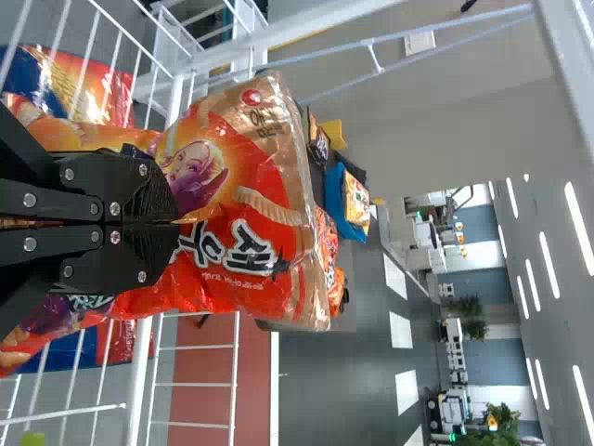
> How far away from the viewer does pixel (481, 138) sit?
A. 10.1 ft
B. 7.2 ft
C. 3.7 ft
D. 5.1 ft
D
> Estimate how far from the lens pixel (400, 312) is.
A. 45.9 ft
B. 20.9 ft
B
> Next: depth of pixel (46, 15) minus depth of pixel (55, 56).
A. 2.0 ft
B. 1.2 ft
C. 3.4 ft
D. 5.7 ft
C
